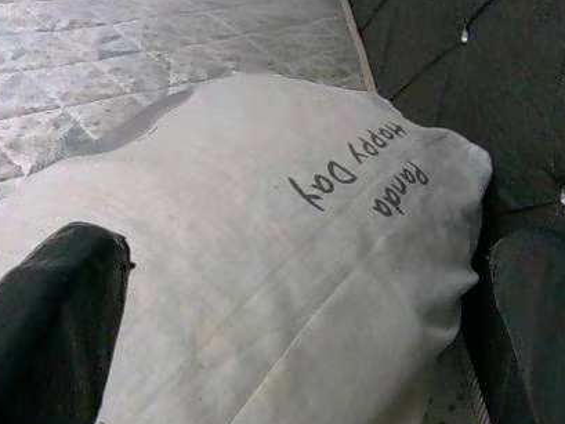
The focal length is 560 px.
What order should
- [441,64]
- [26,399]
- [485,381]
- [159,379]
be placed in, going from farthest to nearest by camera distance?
[441,64] > [485,381] > [159,379] > [26,399]

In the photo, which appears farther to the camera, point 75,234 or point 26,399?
point 75,234

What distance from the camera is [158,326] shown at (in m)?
0.27

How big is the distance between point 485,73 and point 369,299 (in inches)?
13.44

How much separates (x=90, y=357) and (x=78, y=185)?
0.28m

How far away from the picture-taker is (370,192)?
38.3 cm

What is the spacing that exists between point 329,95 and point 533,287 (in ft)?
1.38

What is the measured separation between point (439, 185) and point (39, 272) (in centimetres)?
39.7

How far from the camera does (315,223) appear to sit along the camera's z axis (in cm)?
34.4

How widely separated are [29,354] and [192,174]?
0.29 meters

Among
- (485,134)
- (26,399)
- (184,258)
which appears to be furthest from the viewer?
(485,134)

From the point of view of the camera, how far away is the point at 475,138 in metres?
0.56

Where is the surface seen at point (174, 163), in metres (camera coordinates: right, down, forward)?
(-0.070, -0.031, 0.362)

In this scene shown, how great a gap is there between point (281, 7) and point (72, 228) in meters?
1.01

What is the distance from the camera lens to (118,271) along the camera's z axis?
0.312 ft

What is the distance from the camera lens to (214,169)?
362 mm

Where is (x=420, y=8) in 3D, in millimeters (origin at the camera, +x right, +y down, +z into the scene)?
(184, -271, 754)

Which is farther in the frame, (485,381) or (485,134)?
(485,134)

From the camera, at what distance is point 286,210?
1.132 ft

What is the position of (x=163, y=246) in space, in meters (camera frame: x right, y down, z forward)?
(-0.064, 0.019, 0.301)

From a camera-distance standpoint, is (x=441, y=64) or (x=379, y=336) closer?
(x=379, y=336)

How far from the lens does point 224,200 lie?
1.109 feet

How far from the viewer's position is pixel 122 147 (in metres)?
0.40
